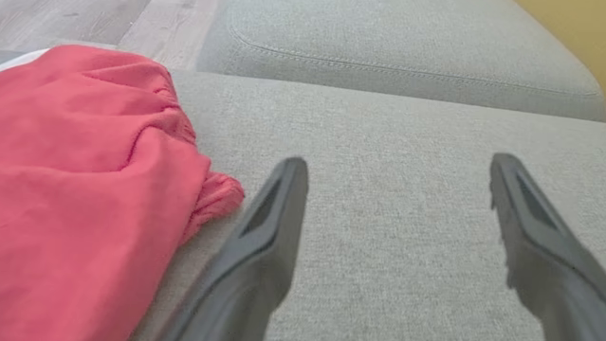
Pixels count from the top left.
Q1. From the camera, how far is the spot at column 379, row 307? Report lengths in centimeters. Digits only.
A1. 21.3

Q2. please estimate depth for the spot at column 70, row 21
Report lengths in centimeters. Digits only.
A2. 126.3

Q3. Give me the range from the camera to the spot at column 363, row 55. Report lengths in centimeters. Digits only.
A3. 54.3

